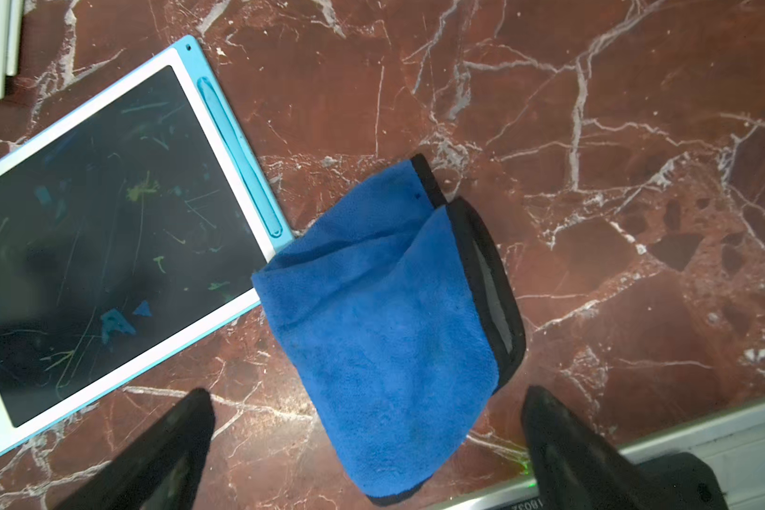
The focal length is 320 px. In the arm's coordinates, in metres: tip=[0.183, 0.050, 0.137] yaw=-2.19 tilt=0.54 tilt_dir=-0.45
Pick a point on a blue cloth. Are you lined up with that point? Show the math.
Blue cloth: at (365, 292)
Spot straight below the gripper: (383, 325)
Gap right in the picture ≈ -0.011 m
Gap up in the picture ≈ 0.018 m
Picture right, in the arm's axes = (cos(yaw), sin(yaw)) = (cos(-2.19), sin(-2.19)) = (-0.580, -0.814)
Picture up, in the arm's axes = (-sin(yaw), cos(yaw)) = (0.814, -0.580)
Move = gap right · picture right + gap up · picture up = -0.011 · (-0.580, -0.814) + 0.018 · (0.814, -0.580) = (0.021, -0.001) m
New position = tip + move = (0.183, 0.050) + (0.021, -0.001) = (0.204, 0.049) m
Distance to move = √(0.021² + (-0.001)²) = 0.021 m
Lined up (within 0.02 m)? 0.021 ≥ 0.02, so no
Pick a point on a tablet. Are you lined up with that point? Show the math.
Tablet: at (95, 251)
Spot straight below the gripper: (383, 325)
Gap right in the picture ≈ -0.223 m
Gap up in the picture ≈ 0.037 m
Picture right, in the arm's axes = (cos(yaw), sin(yaw)) = (cos(-2.19), sin(-2.19)) = (-0.580, -0.814)
Picture up, in the arm's axes = (-sin(yaw), cos(yaw)) = (0.814, -0.580)
Move = gap right · picture right + gap up · picture up = -0.223 · (-0.580, -0.814) + 0.037 · (0.814, -0.580) = (0.159, 0.160) m
New position = tip + move = (0.183, 0.050) + (0.159, 0.160) = (0.342, 0.210) m
Distance to move = √(0.159² + 0.160²) = 0.226 m
Lined up (within 0.02 m)? 0.226 ≥ 0.02, so no
